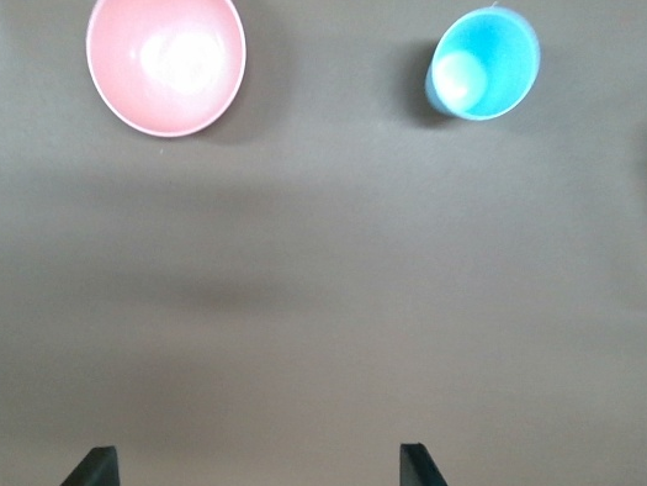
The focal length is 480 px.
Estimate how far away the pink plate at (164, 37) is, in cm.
41.5
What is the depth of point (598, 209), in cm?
44.9
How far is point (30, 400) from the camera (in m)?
0.535
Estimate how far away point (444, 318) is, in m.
0.481
